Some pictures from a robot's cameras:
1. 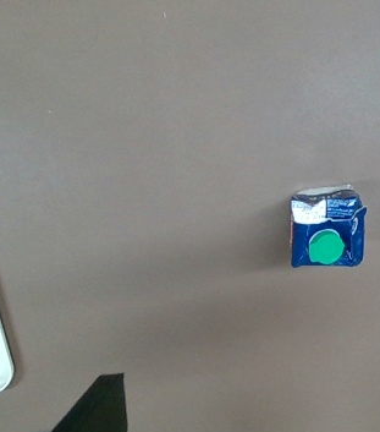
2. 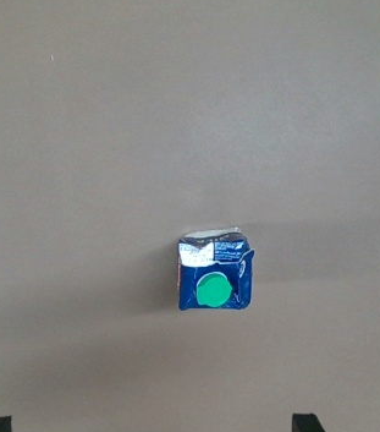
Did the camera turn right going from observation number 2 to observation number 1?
No.
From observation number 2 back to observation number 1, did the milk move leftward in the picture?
No.
